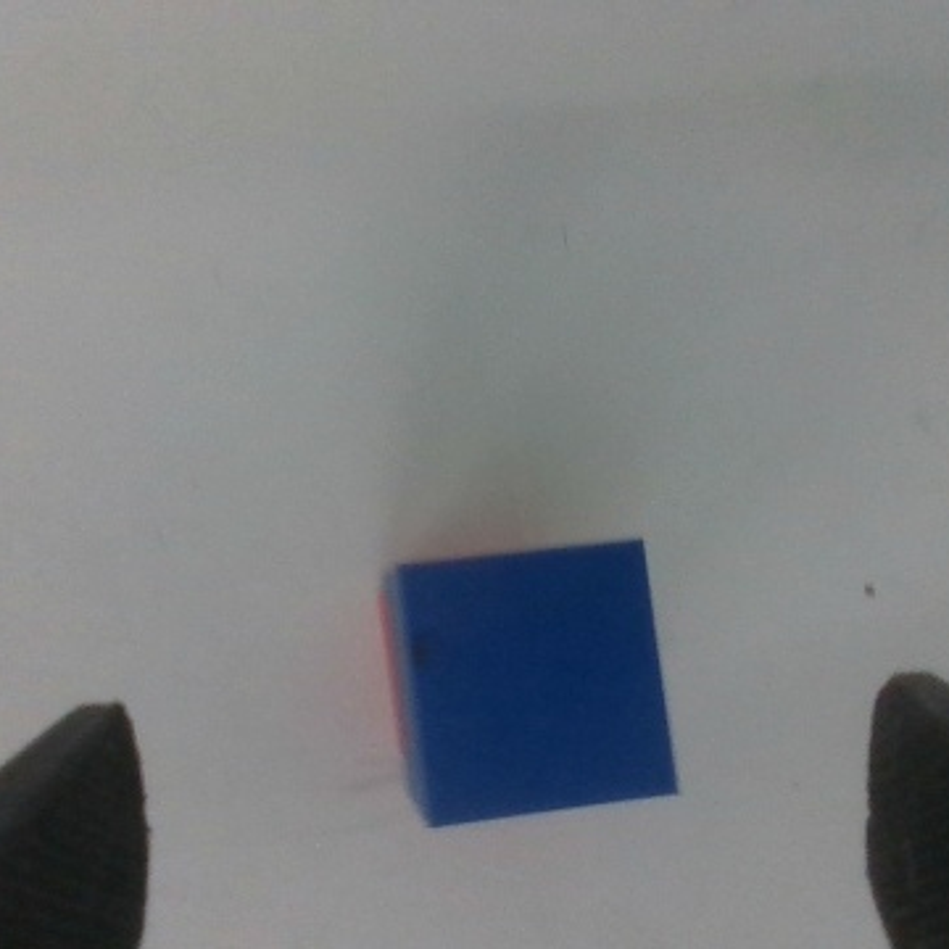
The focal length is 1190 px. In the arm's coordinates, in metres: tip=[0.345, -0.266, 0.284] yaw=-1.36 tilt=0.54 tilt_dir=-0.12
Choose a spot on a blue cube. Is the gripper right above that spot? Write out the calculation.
Blue cube: pixel (520, 628)
Where the gripper would land: (356, 696)
Gap right in the picture ~ 0.029 m
Gap up in the picture ~ 0.017 m
Picture right, in the arm's axes = (cos(yaw), sin(yaw)) = (cos(-1.36), sin(-1.36)) = (0.209, -0.978)
Picture up, in the arm's axes = (-sin(yaw), cos(yaw)) = (0.978, 0.209)
Move = gap right * picture right + gap up * picture up = 0.029 * (0.209, -0.978) + 0.017 * (0.978, 0.209) = (0.023, -0.025) m
Goal = tip + move = (0.345, -0.266) + (0.023, -0.025) = (0.368, -0.291) m
Length of the move = sqrt(0.023**2 + (-0.025)**2) = 0.034 m
Lined up (within 0.02 m)? 0.034 >= 0.02, so no
